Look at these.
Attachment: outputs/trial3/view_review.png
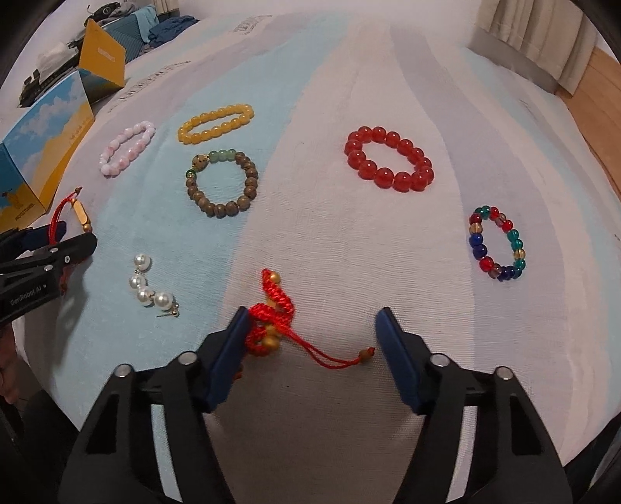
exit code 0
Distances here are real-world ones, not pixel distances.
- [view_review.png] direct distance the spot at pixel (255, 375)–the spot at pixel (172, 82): 45.1 cm
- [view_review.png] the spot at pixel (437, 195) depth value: 16.3 cm
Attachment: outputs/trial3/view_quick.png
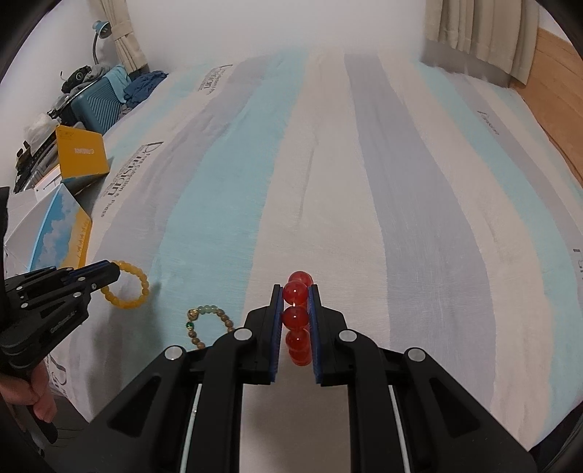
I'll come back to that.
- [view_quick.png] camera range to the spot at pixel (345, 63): 65.9 cm
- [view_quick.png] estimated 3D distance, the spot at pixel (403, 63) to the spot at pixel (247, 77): 65.7 cm
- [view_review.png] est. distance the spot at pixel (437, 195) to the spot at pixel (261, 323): 15.2 cm
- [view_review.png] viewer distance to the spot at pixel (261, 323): 11.1 cm
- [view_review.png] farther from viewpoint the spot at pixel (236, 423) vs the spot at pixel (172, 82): The spot at pixel (172, 82)
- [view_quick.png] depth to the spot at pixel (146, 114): 62.7 cm
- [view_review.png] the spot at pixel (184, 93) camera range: 23.9 cm
